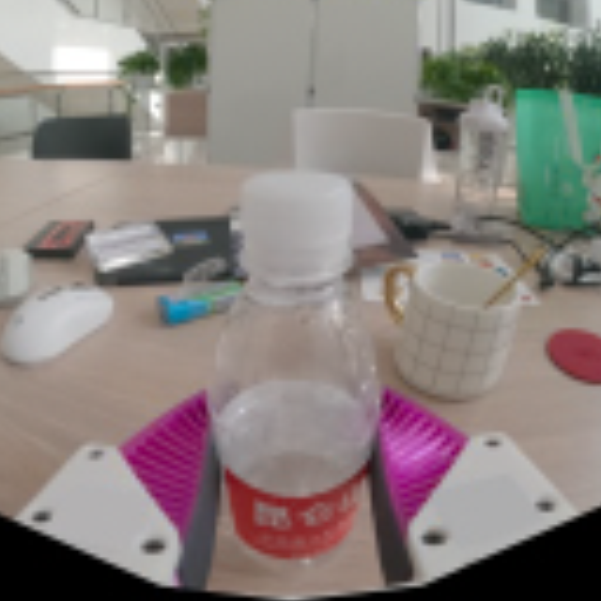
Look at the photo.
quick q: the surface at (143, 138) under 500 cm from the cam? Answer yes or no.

yes

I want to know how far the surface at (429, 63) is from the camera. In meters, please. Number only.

2.495

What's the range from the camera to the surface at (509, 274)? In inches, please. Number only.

18.8

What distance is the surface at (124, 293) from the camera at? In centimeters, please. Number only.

39.5

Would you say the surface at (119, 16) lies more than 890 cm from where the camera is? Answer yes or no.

no

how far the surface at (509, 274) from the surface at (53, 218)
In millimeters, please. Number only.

687

